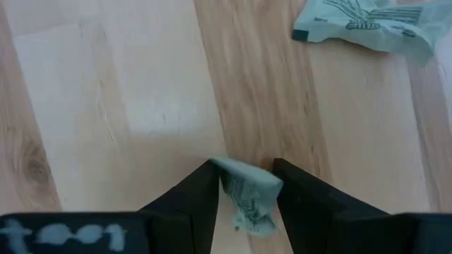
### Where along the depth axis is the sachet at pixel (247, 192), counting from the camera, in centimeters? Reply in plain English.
The camera is separated from the sachet at pixel (247, 192) by 9.4 cm.

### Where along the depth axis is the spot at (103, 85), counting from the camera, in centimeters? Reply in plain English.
The camera is separated from the spot at (103, 85) by 10.5 cm.

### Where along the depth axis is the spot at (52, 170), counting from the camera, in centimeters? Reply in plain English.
The camera is separated from the spot at (52, 170) by 10.9 cm.

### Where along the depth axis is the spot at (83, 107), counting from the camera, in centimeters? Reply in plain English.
The camera is separated from the spot at (83, 107) by 10.6 cm.

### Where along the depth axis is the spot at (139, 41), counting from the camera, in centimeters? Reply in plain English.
The camera is separated from the spot at (139, 41) by 10.3 cm.

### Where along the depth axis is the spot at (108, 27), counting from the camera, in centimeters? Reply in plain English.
The camera is separated from the spot at (108, 27) by 10.3 cm.

